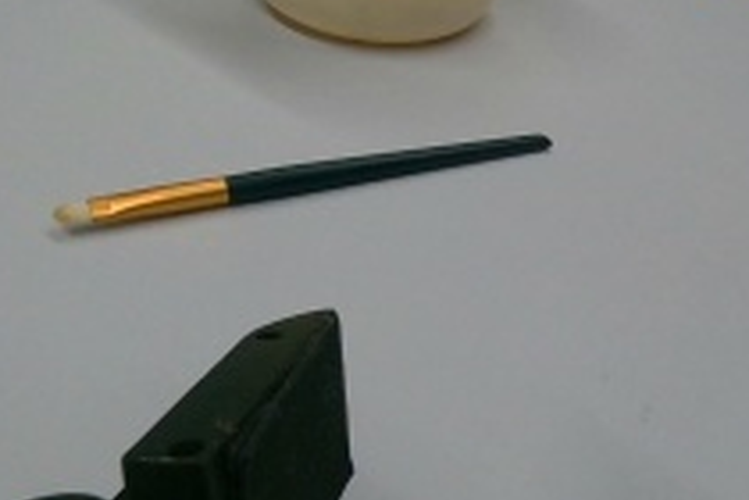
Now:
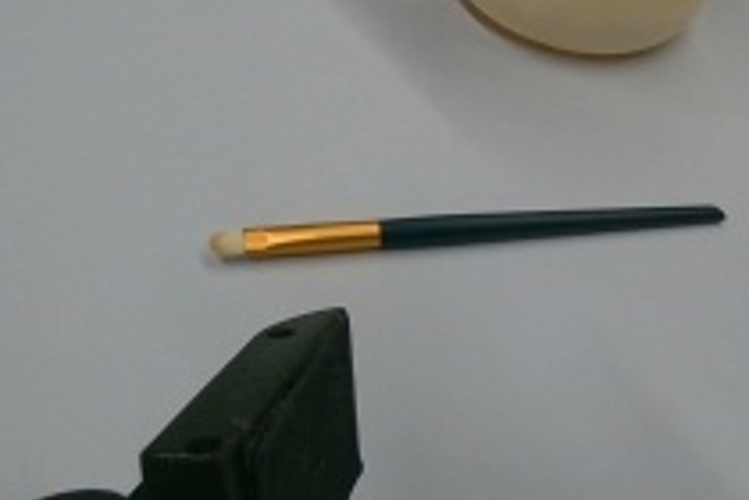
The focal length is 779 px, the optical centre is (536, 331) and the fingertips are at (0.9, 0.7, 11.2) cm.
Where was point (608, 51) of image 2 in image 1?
[419, 38]
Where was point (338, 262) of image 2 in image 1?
[187, 221]
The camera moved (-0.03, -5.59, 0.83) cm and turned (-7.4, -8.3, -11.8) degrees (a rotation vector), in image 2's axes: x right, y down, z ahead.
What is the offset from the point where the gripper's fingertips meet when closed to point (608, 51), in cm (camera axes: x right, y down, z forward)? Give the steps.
In image 1: (419, 38)
Lens distortion: small
Without the rotation = (419, 38) rotated by (7.4, 8.3, 11.8) degrees = (605, -88)
Disparity in y = -88 - 51 = -139 px
Pixels from centre = -88 - 331 = -419 px
Depth = (focal length * move down - pixels from centre * move ahead) / disparity = (779 * (-5.59) - (-419) * 0.83) / (-139) = (-4354.61 - (-347.77)) / (-139) = -4006.84 / (-139) = 28.8 cm
Right of the camera = (x - centre x) * depth / focal length = (608 - 536) * 28.8 / 779 = 2.7 cm
Down from the camera = (y - centre y) * depth / focal length = (51 - 331) * 28.8 / 779 = -10.4 cm
Offset = (right, down, depth) - fingertips = (2.7, -10.4, 28.8) - (0.9, 0.7, 11.2) = (1.8, -11.1, 17.6) cm
Between the fingers? no
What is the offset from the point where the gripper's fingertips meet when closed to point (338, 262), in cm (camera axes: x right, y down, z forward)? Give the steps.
In image 1: (187, 221)
Lens distortion: small
Without the rotation = (187, 221) rotated by (7.4, 8.3, 11.8) degrees = (345, 67)
Disparity in y = 67 - 262 = -195 px
Pixels from centre = 67 - 331 = -264 px
Depth = (focal length * move down - pixels from centre * move ahead) / disparity = (779 * (-5.59) - (-264) * 0.83) / (-195) = (-4354.61 - (-219.12)) / (-195) = -4135.49 / (-195) = 21.2 cm
Right of the camera = (x - centre x) * depth / focal length = (338 - 536) * 21.2 / 779 = -5.4 cm
Down from the camera = (y - centre y) * depth / focal length = (262 - 331) * 21.2 / 779 = -1.9 cm
Offset = (right, down, depth) - fingertips = (-5.4, -1.9, 21.2) - (0.9, 0.7, 11.2) = (-6.3, -2.6, 10.0) cm
Between the fingers? no
